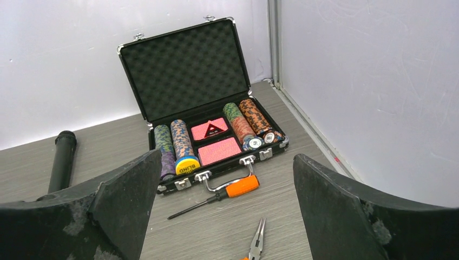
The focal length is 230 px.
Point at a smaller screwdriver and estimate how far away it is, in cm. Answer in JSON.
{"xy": [247, 184], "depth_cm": 44.8}
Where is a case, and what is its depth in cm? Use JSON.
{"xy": [184, 65], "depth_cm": 60.0}
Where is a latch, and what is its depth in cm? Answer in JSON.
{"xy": [182, 184], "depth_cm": 46.1}
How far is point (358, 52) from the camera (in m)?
0.390
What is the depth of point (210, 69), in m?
0.620
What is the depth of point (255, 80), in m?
0.790
